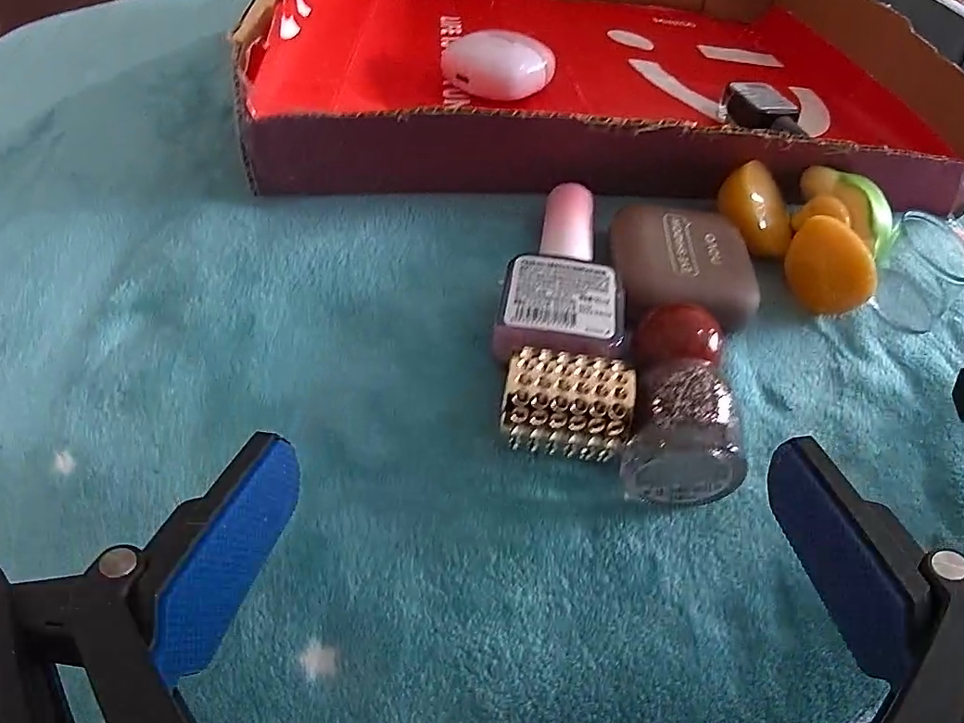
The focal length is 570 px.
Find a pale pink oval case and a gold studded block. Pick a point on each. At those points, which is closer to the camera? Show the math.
Pale pink oval case: pixel (498, 64), depth ~ 24.6 cm
Gold studded block: pixel (569, 416), depth ~ 12.8 cm
Compare the depths: 12.8 < 24.6
Closer to the camera: gold studded block
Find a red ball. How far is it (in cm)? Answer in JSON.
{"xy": [678, 336], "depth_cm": 14.8}
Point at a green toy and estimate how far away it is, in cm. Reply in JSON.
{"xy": [864, 206], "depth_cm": 19.3}
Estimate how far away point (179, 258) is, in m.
0.170
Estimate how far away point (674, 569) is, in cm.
12.0
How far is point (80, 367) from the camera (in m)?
0.132
